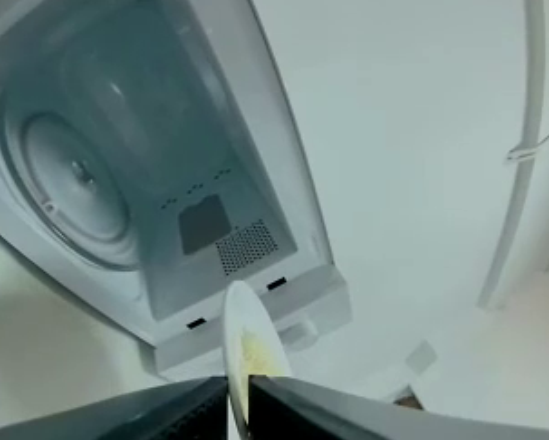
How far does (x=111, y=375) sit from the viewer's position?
9.10 inches

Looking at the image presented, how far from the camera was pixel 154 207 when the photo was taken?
1.454 ft

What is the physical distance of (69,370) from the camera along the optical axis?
0.185 metres

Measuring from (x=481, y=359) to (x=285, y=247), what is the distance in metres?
2.194

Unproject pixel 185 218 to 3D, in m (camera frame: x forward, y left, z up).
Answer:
(0.395, 0.132, 0.004)

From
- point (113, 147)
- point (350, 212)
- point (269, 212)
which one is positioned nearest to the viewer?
point (269, 212)

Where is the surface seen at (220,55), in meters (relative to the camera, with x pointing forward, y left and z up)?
(0.155, 0.031, 0.102)

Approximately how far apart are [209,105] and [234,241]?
9.06 inches

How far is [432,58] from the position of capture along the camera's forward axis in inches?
26.31

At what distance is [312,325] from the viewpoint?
310mm

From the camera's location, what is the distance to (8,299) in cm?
16.0

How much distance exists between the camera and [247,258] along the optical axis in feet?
0.979

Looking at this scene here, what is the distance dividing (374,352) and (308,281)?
151.1 centimetres

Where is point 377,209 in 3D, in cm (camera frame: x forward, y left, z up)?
(88.1, -33.6, 3.8)

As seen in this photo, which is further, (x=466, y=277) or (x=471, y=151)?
(x=466, y=277)

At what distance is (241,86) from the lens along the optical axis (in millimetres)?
169

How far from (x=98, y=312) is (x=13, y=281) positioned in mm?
109

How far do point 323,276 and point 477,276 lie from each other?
170.2cm

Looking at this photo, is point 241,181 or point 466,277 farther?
point 466,277

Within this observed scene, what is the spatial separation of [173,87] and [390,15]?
0.559m

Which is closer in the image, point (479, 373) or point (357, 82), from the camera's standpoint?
point (357, 82)

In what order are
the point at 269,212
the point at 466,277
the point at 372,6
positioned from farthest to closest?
the point at 466,277 > the point at 372,6 > the point at 269,212

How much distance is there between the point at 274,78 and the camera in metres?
0.172
